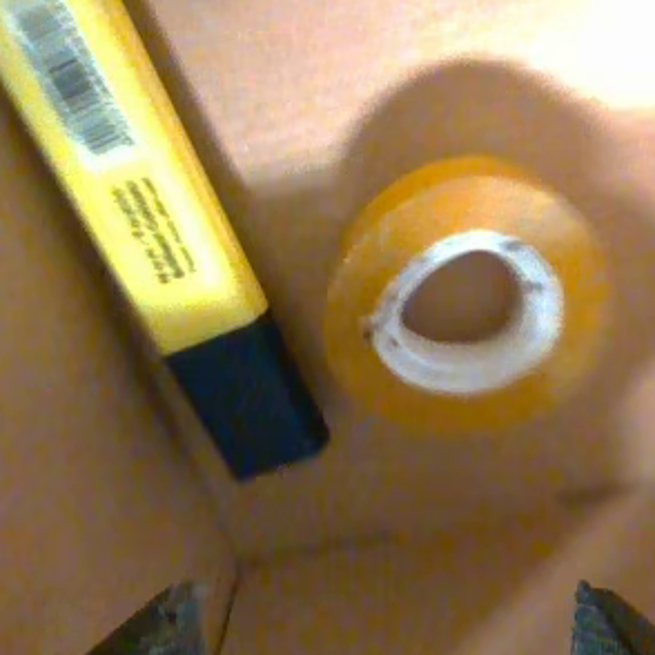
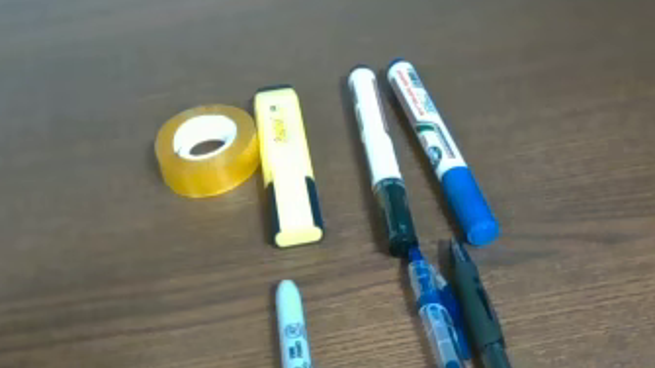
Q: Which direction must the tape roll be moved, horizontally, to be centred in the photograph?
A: right
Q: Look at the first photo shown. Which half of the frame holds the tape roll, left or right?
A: right
